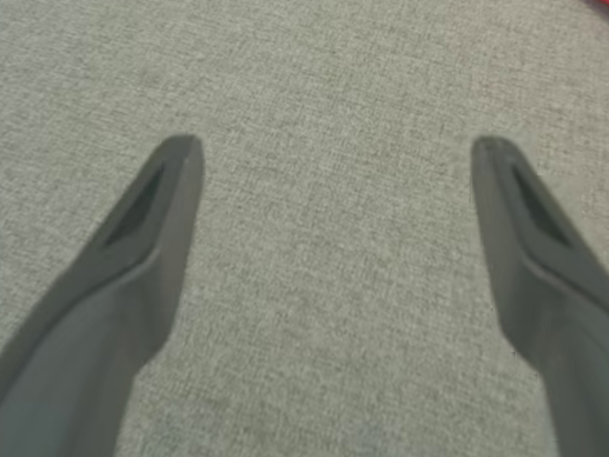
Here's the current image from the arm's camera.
**So how far away from us is point (358,296) in this picture? (in mm)**
180

**Report the depth value at point (508,312). (in mm)**
87

**Figure out whether point (310,73) or point (75,402) is nearer the camera.**
point (75,402)

**For this image, determine the depth of point (449,95). (in mm)**
217

**Depth of point (31,134) from the viewer? (in mm)**
205

